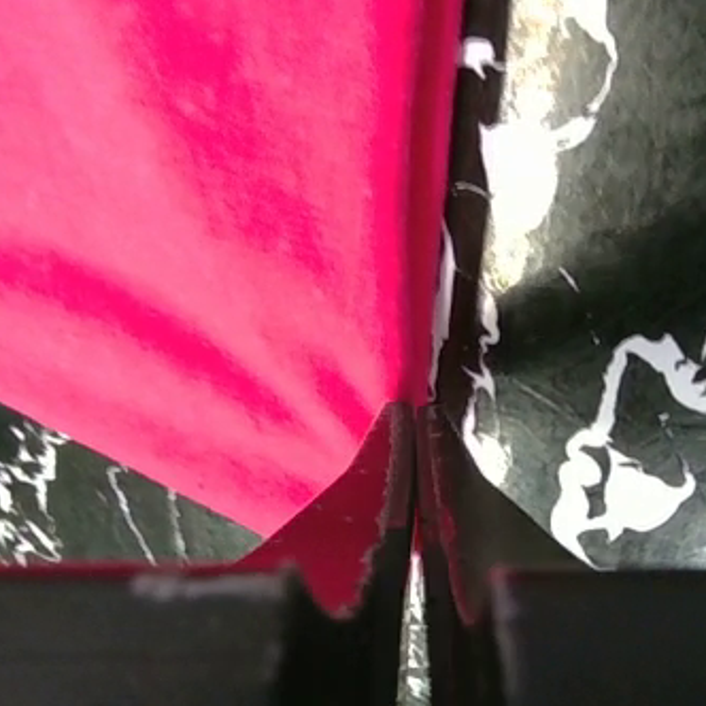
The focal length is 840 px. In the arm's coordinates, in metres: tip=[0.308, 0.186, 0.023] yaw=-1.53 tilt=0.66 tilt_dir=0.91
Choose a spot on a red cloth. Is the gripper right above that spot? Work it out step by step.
Red cloth: pixel (96, 64)
Where the gripper would land: (453, 384)
Offset right in the picture: about -0.066 m
Offset up in the picture: about 0.058 m
Picture right, in the arm's axes = (cos(yaw), sin(yaw)) = (cos(-1.53), sin(-1.53)) = (0.041, -0.999)
Picture up, in the arm's axes = (-sin(yaw), cos(yaw)) = (0.999, 0.041)
Move = offset right * picture right + offset up * picture up = -0.066 * (0.041, -0.999) + 0.058 * (0.999, 0.041) = (0.055, 0.068) m
Goal = tip + move = (0.308, 0.186) + (0.055, 0.068) = (0.363, 0.254) m
Distance to move = sqrt(0.055^2 + 0.068^2) = 0.087 m
Lined up (within 0.02 m)? 0.087 >= 0.02, so no
